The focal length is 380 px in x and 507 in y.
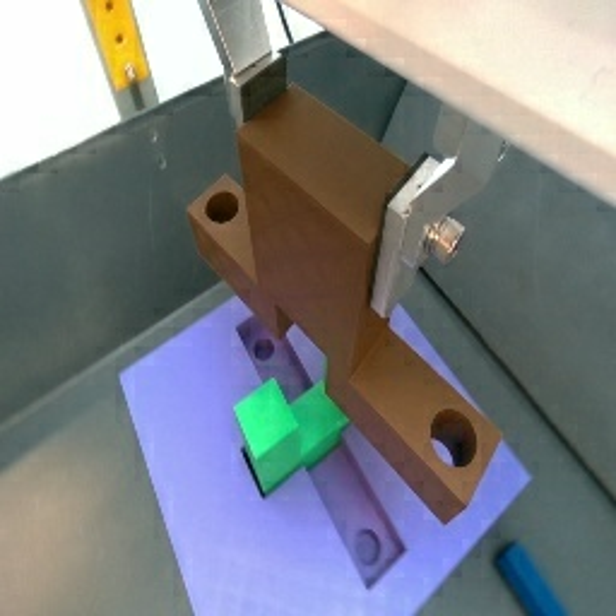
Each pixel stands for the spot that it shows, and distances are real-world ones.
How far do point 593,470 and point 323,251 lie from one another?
0.326 metres

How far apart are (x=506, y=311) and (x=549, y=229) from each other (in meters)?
0.066

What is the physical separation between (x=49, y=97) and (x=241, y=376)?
0.281m

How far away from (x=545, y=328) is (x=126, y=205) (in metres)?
0.384

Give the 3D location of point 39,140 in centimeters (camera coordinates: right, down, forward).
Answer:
(-23.2, -11.1, 33.0)

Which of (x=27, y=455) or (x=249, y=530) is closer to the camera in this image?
(x=249, y=530)

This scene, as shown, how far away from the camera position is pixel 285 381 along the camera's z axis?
0.326 meters

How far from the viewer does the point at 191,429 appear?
0.285 metres

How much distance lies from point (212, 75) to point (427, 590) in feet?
1.145

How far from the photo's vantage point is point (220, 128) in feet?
1.138

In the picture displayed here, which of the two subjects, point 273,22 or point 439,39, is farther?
point 273,22

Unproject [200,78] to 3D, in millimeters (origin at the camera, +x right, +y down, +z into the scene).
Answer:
(-91, -157, 341)

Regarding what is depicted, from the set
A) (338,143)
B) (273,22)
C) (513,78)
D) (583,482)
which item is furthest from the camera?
(273,22)

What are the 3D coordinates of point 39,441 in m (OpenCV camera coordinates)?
(-0.236, 0.091, 0.335)

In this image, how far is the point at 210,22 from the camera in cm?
12.1

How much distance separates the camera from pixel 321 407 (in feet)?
0.923

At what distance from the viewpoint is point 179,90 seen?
33.6 cm

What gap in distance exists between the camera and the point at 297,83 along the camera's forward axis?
363 millimetres

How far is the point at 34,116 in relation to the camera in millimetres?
348

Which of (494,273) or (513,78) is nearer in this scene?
(513,78)

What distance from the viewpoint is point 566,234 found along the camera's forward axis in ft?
1.070

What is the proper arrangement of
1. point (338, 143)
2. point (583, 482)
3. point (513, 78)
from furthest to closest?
point (583, 482) > point (338, 143) > point (513, 78)

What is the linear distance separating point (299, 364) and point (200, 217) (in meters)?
0.144
